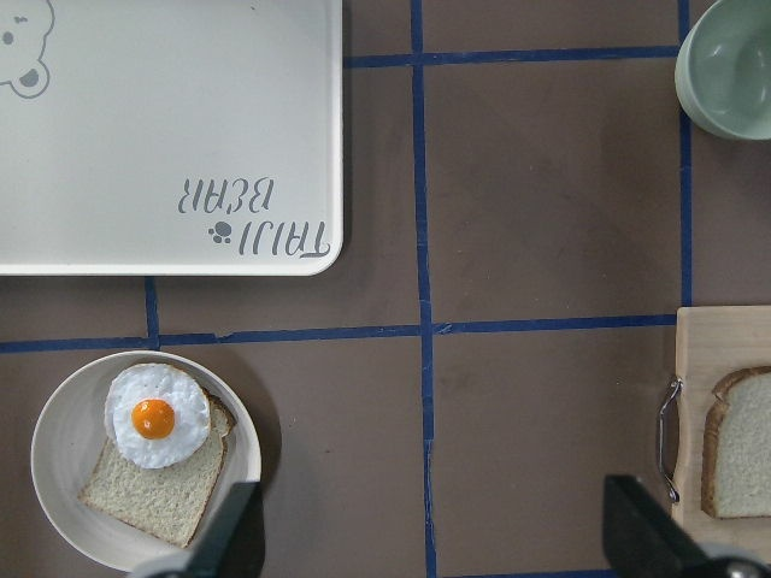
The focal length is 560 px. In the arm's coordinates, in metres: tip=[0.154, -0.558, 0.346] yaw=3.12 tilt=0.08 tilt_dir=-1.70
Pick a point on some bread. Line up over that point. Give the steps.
Bread: at (737, 426)
Where the gripper would land: (399, 349)
Error right in the picture: about 0.295 m
Error up in the picture: about -0.071 m
Picture right, in the arm's axes = (cos(yaw), sin(yaw)) = (cos(3.12), sin(3.12)) = (-1.000, 0.022)
Picture up, in the arm's axes = (-sin(yaw), cos(yaw)) = (-0.022, -1.000)
Move = error right * picture right + error up * picture up = 0.295 * (-1.000, 0.022) + (-0.071) * (-0.022, -1.000) = (-0.293, 0.077) m
New position = tip + move = (0.154, -0.558) + (-0.293, 0.077) = (-0.139, -0.481) m
Distance to move = sqrt((-0.293)^2 + 0.077^2) = 0.303 m
Lined up before the move (within 0.02 m)? 0.303 >= 0.02, so no
